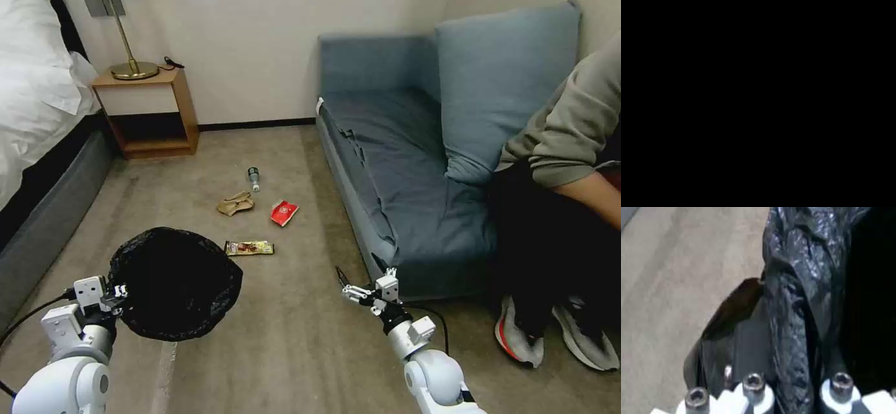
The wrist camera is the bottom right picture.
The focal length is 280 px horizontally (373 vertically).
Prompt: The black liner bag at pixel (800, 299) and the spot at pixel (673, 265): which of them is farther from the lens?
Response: spot at pixel (673, 265)

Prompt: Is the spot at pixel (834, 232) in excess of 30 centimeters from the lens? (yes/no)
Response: no

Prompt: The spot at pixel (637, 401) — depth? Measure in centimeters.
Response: 53.6

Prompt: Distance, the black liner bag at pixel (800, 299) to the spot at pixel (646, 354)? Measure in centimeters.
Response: 56.5

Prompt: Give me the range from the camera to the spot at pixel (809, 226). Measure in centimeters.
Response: 11.0

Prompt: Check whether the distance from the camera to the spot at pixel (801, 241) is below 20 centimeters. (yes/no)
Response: yes

